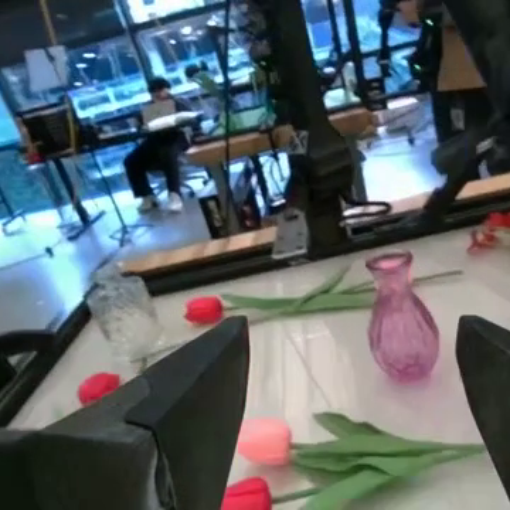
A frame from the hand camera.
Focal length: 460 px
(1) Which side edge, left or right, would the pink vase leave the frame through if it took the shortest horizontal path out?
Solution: Right
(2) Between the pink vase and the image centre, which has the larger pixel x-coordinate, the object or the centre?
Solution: The object
